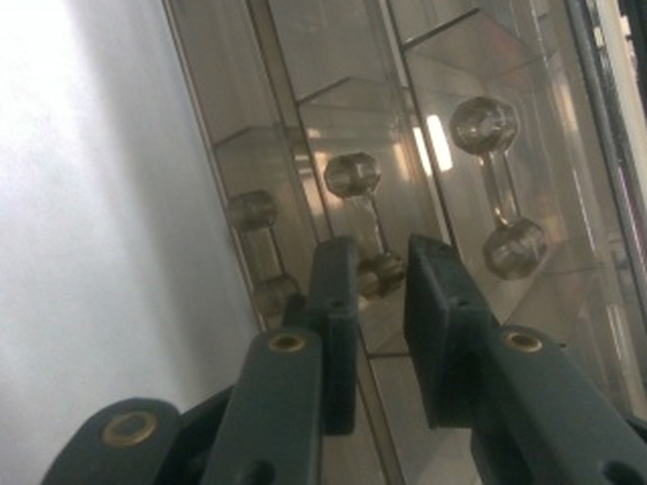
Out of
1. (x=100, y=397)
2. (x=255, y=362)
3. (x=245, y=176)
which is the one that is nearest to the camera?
(x=255, y=362)

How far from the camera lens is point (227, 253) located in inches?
5.53

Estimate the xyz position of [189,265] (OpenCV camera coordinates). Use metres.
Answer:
(-0.039, 0.007, 0.130)

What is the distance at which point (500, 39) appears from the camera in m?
0.086

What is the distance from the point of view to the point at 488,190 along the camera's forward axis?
3.44 inches

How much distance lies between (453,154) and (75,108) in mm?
94

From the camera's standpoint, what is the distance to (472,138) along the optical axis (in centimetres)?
8.1

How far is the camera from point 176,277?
0.126 meters

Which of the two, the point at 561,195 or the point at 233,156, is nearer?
the point at 561,195

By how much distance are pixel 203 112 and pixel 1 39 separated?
0.050m

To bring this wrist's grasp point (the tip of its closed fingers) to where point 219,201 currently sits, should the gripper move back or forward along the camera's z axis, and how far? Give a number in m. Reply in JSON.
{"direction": "forward", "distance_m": 0.029}

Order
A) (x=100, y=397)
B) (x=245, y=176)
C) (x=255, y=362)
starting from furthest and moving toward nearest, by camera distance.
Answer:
(x=245, y=176) > (x=100, y=397) > (x=255, y=362)

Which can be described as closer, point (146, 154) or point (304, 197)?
point (304, 197)

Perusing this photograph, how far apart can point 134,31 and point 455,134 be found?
101 millimetres

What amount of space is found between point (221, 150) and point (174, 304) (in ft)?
0.154

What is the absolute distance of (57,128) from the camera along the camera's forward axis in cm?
10.9

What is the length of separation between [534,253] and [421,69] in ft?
0.151

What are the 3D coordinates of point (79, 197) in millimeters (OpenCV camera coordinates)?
(-60, -11, 111)

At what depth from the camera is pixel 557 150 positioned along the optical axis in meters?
0.084

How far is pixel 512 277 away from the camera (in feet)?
0.254

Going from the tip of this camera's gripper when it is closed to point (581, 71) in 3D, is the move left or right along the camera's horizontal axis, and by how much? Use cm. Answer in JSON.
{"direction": "right", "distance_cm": 3.6}

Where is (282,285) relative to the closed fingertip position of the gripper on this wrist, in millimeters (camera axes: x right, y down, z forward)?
(-23, 4, -6)

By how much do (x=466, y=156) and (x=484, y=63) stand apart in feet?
0.062

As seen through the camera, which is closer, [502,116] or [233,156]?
[502,116]

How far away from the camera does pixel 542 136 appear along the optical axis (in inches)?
3.34

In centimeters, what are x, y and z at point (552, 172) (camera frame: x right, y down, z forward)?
(4.6, -1.4, 8.5)

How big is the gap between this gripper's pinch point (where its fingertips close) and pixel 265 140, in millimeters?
41
